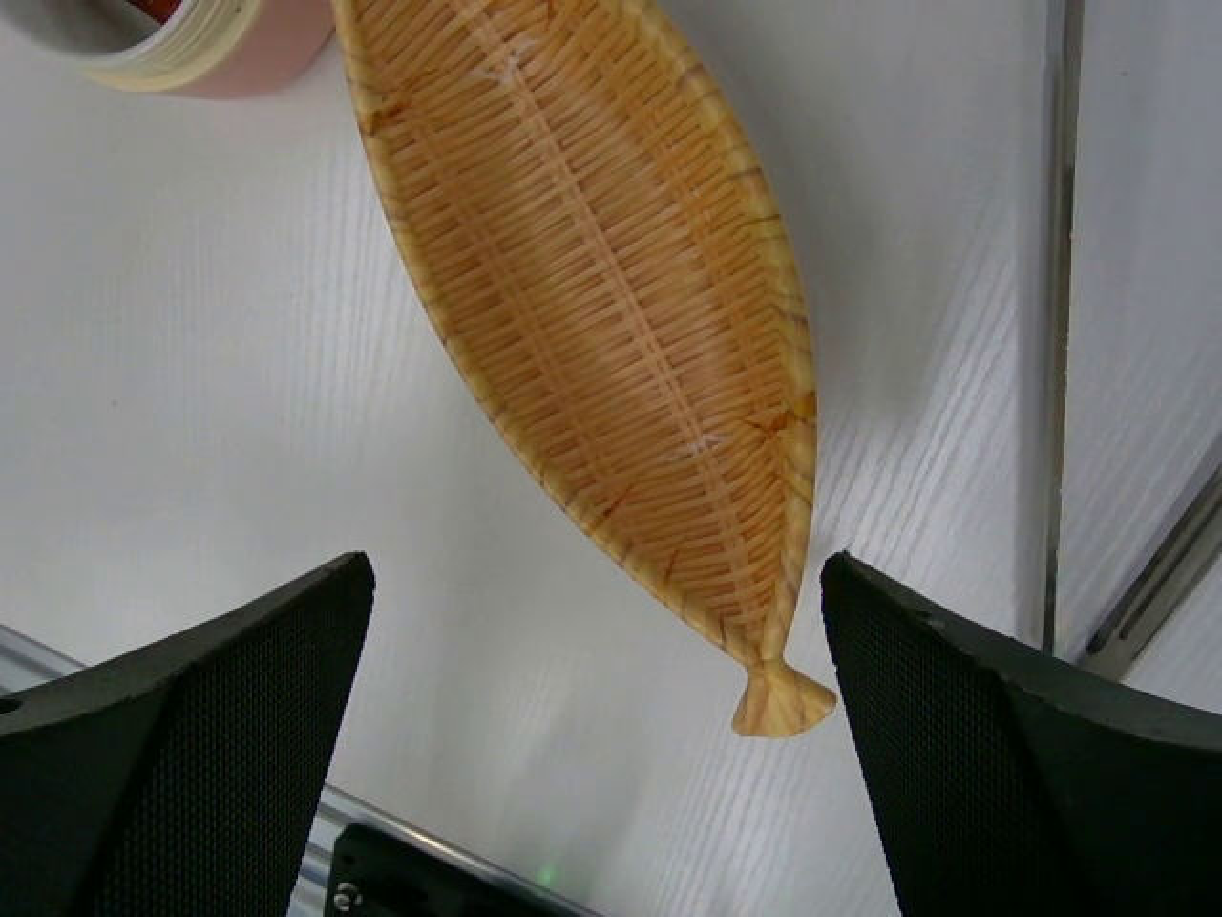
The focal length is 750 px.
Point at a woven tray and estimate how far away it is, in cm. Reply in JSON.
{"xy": [571, 289], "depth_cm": 23.9}
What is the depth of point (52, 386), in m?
0.330
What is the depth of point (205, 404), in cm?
30.7
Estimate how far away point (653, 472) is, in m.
0.242
